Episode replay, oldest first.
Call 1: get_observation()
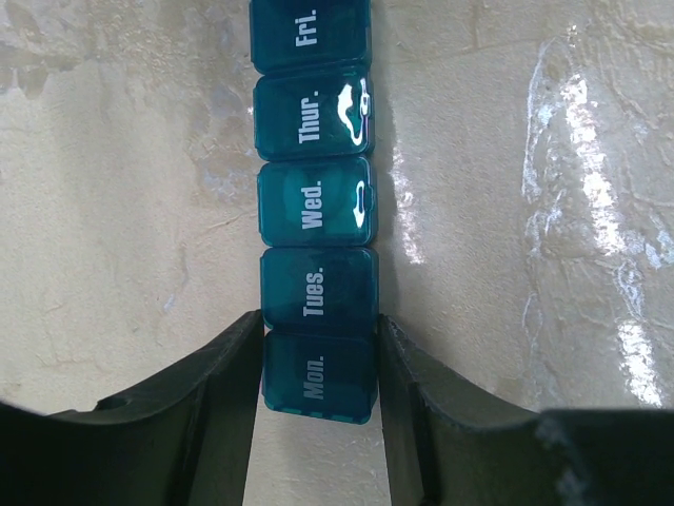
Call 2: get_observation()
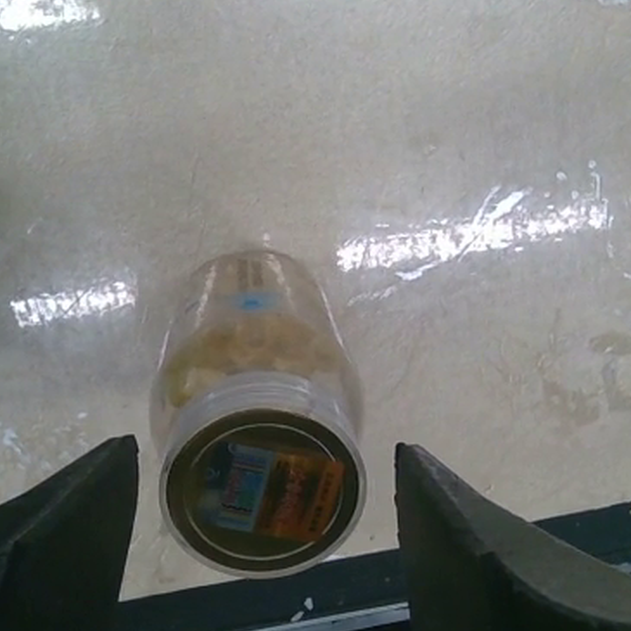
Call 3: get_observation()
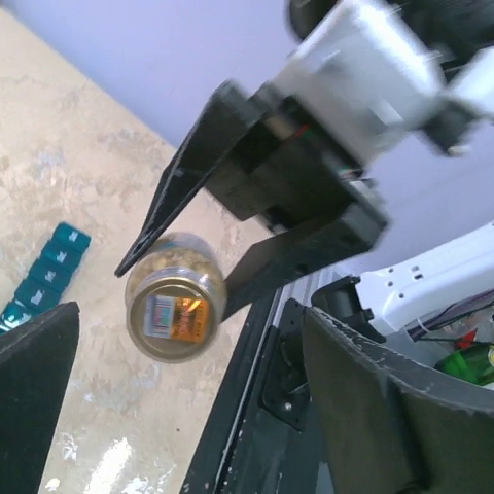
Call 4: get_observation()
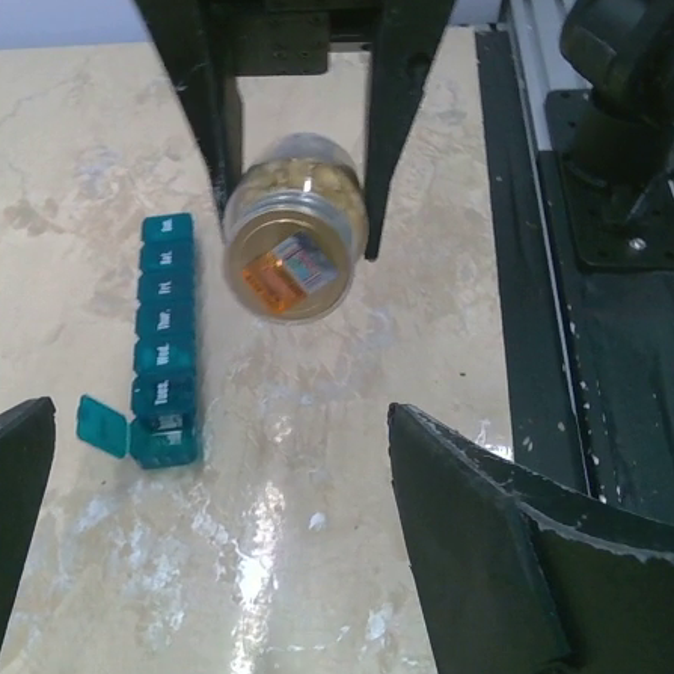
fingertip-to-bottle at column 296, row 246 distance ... 5.7 cm
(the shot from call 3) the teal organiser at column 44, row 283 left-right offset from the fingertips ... left 15.6 cm
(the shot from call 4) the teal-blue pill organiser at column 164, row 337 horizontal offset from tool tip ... left 4.8 cm
